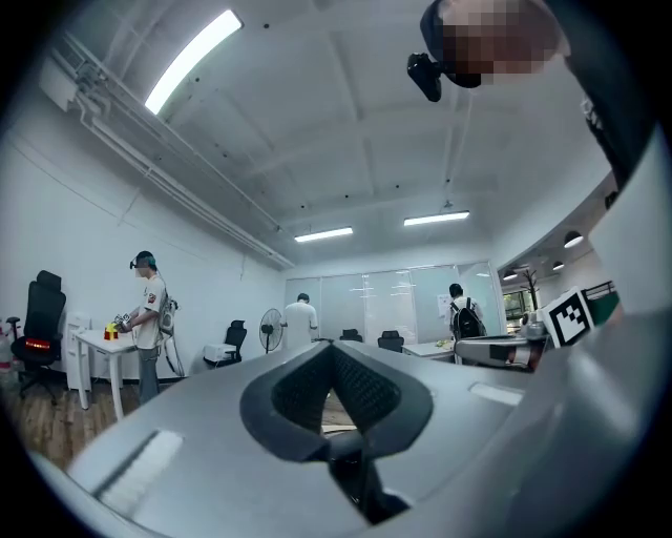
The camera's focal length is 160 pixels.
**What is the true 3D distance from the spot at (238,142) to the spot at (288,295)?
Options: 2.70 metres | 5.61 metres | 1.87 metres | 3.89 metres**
3.89 metres

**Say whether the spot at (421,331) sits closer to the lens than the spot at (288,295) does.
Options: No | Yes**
Yes

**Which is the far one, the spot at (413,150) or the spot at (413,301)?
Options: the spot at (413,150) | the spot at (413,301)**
the spot at (413,301)

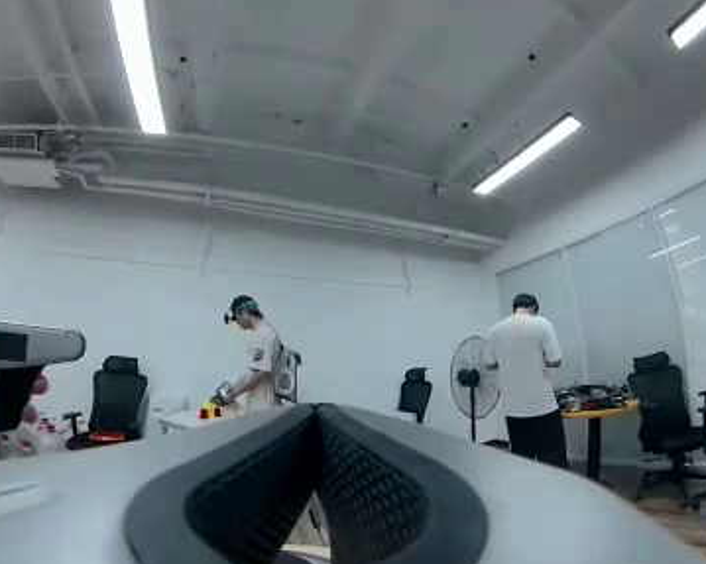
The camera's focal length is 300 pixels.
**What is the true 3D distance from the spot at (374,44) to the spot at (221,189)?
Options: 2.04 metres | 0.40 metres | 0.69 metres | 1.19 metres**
2.04 metres

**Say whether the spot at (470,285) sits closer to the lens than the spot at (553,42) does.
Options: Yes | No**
No

